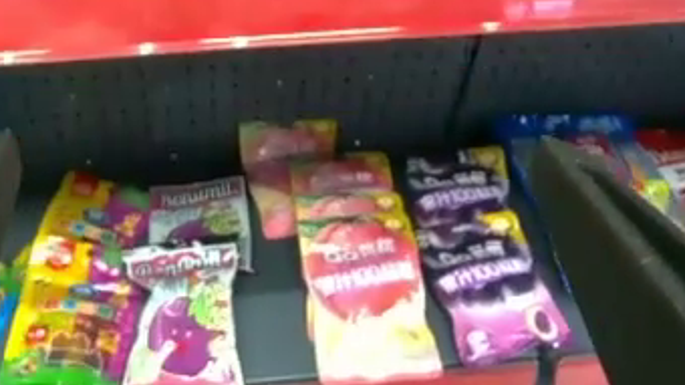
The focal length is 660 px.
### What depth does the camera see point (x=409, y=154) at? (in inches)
30.9 inches.

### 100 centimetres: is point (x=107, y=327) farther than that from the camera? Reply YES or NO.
NO.

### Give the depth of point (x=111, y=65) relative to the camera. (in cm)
Its depth is about 64.2 centimetres.

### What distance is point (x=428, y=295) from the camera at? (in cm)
Point (x=428, y=295) sits about 66.3 centimetres away.

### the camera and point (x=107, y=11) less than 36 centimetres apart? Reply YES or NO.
YES.

